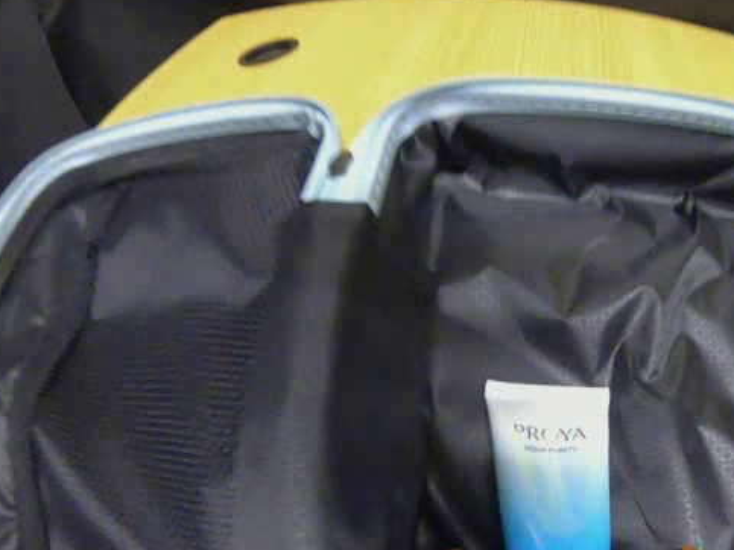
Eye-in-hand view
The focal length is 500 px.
[INFO] depth reading for the open black-lined suitcase at pixel (661, 265): 19.7 cm.
[INFO] farther from viewpoint pixel (646, 55) vs pixel (490, 113): Pixel (646, 55).
[INFO] pixel (474, 9) depth estimate: 38.9 cm.
[INFO] range to pixel (544, 312): 19.4 cm.
[INFO] viewer distance to pixel (724, 529): 12.5 cm.
[INFO] pixel (327, 290) depth: 14.6 cm.
[INFO] Euclidean pixel (474, 9)–the open black-lined suitcase at pixel (661, 265): 34.1 cm.
